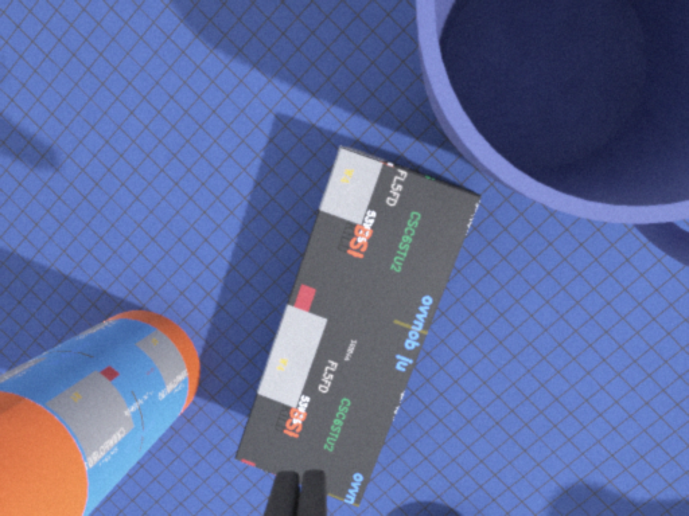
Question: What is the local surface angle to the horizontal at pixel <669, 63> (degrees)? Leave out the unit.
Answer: 84

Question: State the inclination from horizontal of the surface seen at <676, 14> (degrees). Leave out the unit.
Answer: 85

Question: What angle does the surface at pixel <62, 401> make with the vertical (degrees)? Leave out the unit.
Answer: 0

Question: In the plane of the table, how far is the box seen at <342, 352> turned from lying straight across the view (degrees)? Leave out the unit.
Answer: 71

